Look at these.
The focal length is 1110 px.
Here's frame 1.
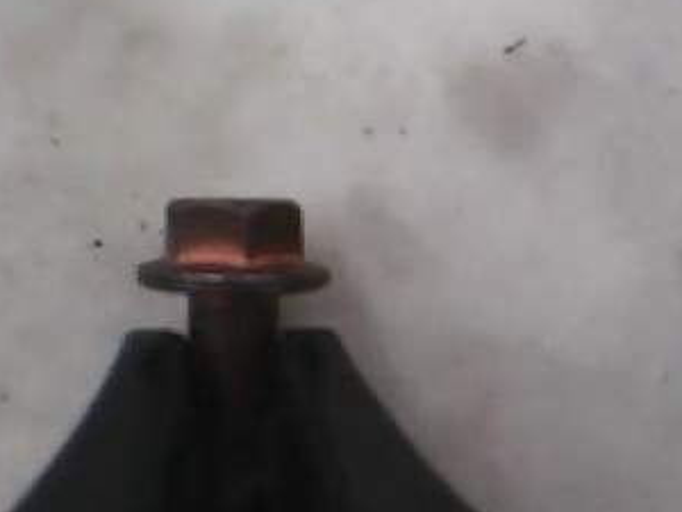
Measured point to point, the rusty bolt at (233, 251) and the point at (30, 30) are 4.9 cm apart.
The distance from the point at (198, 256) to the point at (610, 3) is 5.7 cm.
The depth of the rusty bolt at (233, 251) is 10.5 cm.
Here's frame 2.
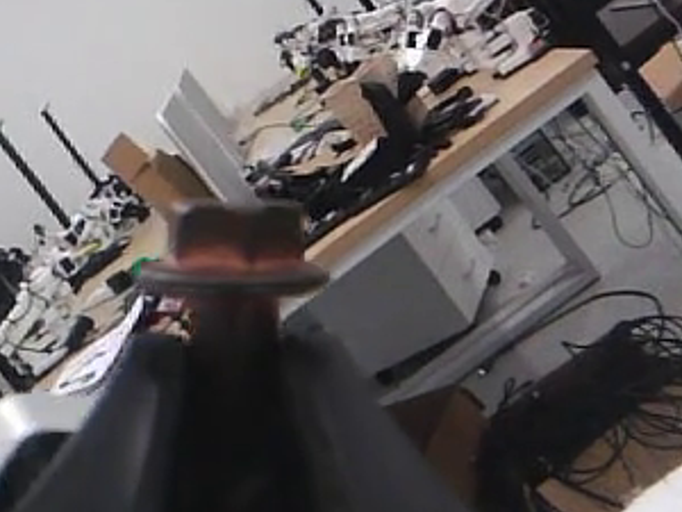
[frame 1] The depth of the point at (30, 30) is 13.5 cm.
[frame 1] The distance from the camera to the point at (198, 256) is 10.7 cm.
